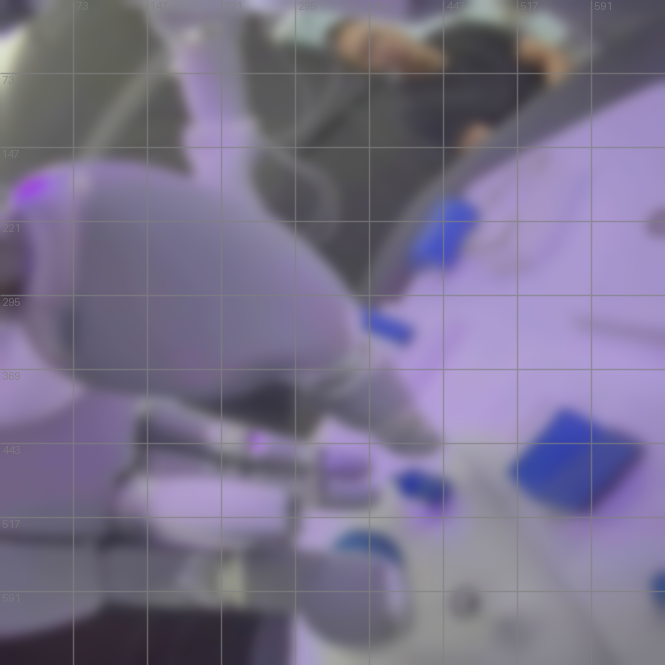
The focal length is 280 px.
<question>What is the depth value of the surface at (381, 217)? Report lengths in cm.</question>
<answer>126.9 centimetres.</answer>
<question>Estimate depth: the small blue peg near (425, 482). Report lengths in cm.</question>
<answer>10.3 centimetres.</answer>
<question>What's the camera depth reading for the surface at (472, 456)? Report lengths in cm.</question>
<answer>10.1 centimetres.</answer>
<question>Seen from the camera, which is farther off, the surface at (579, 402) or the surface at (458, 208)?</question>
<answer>The surface at (458, 208).</answer>
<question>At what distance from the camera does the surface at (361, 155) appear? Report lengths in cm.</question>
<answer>126.2 centimetres.</answer>
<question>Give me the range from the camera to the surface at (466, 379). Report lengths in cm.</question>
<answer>13.9 centimetres.</answer>
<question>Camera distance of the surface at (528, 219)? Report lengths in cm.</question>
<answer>13.5 centimetres.</answer>
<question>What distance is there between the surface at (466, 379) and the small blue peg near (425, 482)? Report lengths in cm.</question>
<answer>5.8 centimetres.</answer>
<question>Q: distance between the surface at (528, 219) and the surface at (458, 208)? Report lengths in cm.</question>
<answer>10.3 centimetres.</answer>
